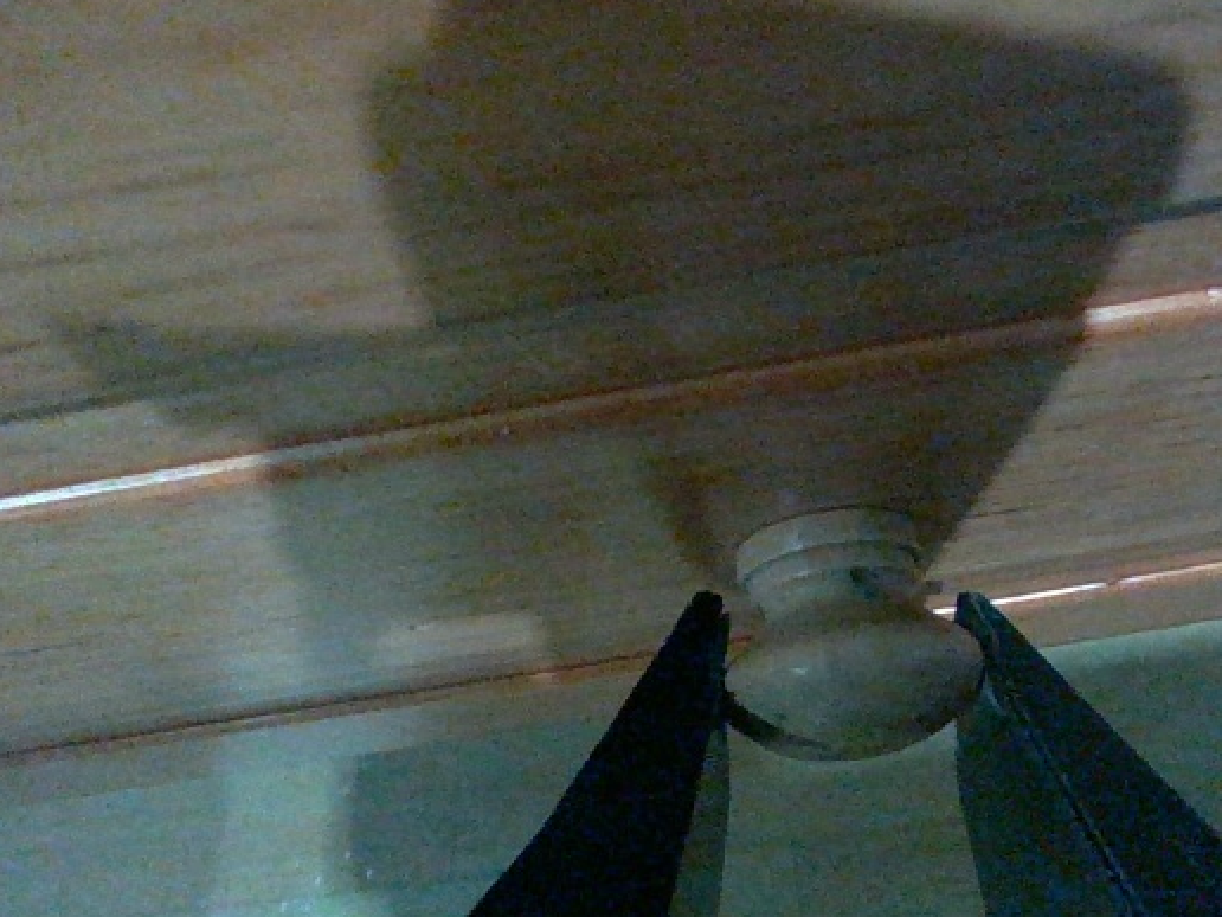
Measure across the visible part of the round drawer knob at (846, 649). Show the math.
True size ≈ 2.3 cm
Edges: (795, 517), (886, 751)
Apparent size = √((886 - 795)² + (751 - 517)²) = 251 px
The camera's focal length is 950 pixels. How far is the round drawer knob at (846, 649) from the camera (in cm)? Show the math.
Distance from the camera = focal length × true size / apparent size = 950 × 2.3 / 251 = 8.7 cm
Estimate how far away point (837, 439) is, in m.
0.081
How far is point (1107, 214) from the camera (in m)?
0.061
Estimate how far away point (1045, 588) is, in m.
0.123
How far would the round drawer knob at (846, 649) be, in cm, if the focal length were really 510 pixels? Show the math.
Distance from the camera = focal length × true size / apparent size = 510 × 2.3 / 251 = 4.7 cm
